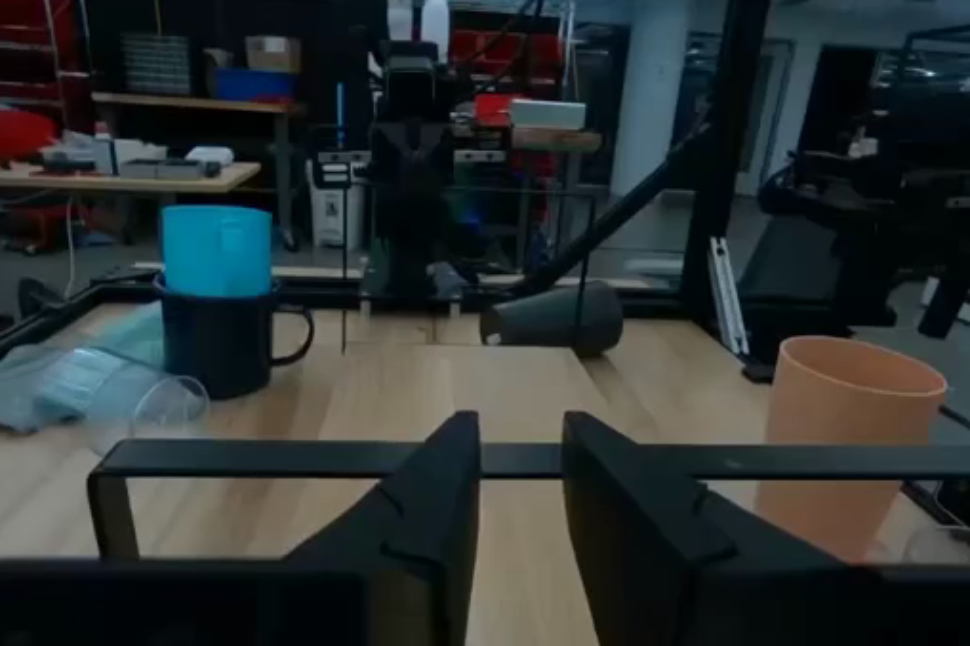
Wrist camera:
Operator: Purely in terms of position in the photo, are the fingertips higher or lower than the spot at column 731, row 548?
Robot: higher
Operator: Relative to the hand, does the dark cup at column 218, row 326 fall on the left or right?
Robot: left
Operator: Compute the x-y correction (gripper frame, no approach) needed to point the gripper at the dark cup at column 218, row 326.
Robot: left 0.215 m, down 0.102 m
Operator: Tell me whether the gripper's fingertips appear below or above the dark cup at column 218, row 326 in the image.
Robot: below
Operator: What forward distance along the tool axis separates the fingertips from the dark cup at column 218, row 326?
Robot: 0.366 m
